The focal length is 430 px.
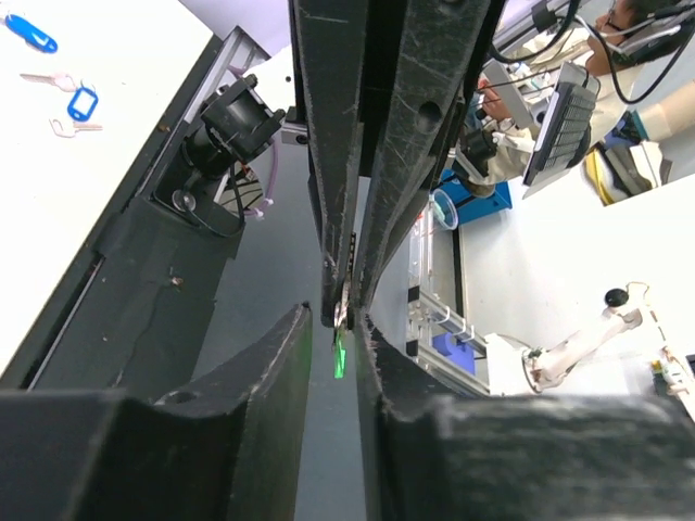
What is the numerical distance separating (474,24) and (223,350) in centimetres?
46.4

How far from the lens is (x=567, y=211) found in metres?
2.45

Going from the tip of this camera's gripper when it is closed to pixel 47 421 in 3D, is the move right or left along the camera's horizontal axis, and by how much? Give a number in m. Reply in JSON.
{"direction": "left", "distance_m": 0.019}

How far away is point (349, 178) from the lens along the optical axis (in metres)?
0.14

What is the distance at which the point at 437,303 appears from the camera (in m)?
0.86

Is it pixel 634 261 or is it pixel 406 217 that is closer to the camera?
pixel 406 217

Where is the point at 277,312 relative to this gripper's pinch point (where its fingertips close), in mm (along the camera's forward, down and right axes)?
(441, 47, -88)

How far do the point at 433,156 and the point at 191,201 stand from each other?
1.389 ft

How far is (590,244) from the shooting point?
7.455ft

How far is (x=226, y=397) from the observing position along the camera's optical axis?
74 mm

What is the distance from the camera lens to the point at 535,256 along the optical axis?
96.77 inches

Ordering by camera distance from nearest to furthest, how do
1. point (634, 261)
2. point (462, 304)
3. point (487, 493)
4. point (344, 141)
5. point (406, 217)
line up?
point (487, 493) < point (344, 141) < point (406, 217) < point (634, 261) < point (462, 304)

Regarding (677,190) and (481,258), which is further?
(481,258)

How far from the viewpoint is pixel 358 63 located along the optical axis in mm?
130

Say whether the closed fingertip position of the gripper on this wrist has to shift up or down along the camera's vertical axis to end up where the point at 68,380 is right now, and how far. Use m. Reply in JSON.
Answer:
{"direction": "down", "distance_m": 0.087}

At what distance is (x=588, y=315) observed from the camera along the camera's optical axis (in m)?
2.11

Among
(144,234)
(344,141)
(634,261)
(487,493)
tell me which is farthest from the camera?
(634,261)

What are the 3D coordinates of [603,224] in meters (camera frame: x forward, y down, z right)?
(2.273, -0.222, 1.387)

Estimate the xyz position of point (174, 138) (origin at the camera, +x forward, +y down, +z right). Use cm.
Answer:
(55.5, -16.6, -22.3)

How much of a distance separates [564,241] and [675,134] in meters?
0.90

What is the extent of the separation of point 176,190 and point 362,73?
0.44 meters

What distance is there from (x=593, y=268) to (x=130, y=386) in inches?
91.83

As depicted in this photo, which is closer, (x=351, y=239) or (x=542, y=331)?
(x=351, y=239)

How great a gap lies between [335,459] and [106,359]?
0.32m

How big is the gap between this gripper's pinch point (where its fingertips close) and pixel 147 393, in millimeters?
358

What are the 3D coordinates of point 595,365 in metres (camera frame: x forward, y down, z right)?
(1.961, 0.463, 1.162)

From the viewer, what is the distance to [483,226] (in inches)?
111.69
